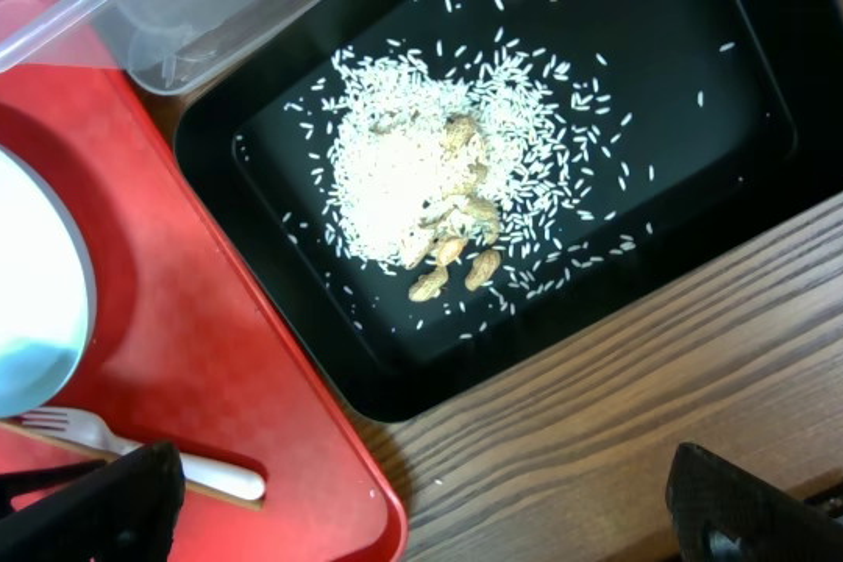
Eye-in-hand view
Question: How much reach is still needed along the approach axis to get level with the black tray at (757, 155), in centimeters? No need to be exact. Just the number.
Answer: 18

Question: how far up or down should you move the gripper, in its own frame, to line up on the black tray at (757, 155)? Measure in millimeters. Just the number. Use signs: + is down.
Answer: -24

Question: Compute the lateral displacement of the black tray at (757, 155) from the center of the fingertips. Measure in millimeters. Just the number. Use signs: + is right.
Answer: 164

